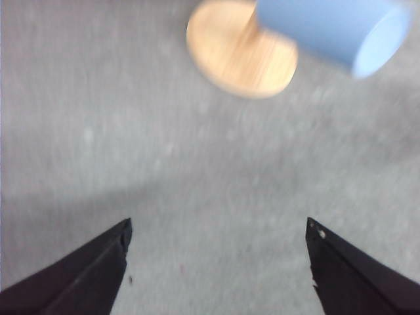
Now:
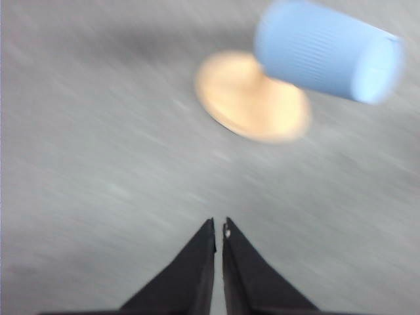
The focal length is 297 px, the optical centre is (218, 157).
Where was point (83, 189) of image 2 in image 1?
[49, 132]
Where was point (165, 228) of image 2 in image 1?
[137, 179]
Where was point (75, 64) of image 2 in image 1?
out of view
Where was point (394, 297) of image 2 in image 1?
hidden
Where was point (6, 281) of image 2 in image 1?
out of view
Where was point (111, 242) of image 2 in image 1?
[79, 189]
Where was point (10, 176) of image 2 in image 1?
out of view
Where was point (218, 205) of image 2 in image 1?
[193, 159]
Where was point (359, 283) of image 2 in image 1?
hidden
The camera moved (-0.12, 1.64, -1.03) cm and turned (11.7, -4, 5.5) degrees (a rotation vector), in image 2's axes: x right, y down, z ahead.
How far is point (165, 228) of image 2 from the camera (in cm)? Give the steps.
Match in image 1: (137, 179)
Lens distortion: small
Without the rotation = (137, 179) rotated by (-11.7, 4, -5.5) degrees = (162, 248)
Shift in y = 248 - 228 = 20 px
Pixels from centre = 248 - 157 = 91 px
Depth = (focal length * move down - pixels from centre * move ahead) / shift = (297 * 1.64 - 91 * (-1.03)) / 20 = (487.08 - (-93.73)) / 20 = 580.81 / 20 = 29.0 cm
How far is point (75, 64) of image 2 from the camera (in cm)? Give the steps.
Match in image 1: out of view, so can't triangulate
Depth by eye ~ 39.2 cm
